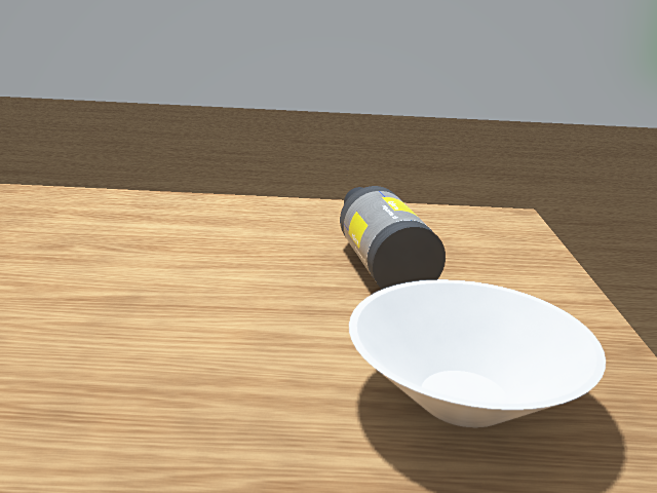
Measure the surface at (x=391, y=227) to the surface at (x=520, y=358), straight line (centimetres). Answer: 15.1 cm.
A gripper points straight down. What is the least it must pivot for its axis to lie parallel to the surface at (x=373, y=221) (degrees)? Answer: 47 deg.
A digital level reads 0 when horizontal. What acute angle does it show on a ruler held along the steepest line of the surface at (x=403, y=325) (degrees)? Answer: 45 deg.
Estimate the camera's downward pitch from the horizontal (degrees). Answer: 22 deg.
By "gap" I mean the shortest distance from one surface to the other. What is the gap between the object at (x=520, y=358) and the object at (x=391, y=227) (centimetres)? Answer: 6.5 cm.
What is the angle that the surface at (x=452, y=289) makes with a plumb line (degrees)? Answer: 45 deg.
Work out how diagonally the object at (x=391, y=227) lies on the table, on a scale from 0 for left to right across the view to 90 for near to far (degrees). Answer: 77 deg.
